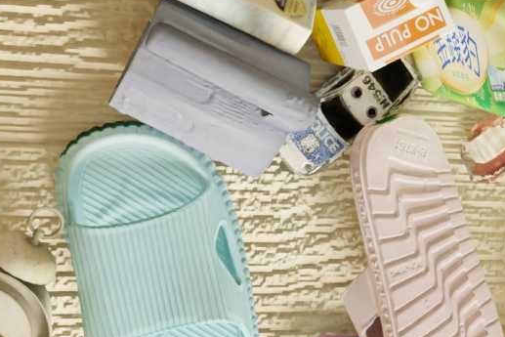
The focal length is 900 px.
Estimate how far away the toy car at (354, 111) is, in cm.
62.0
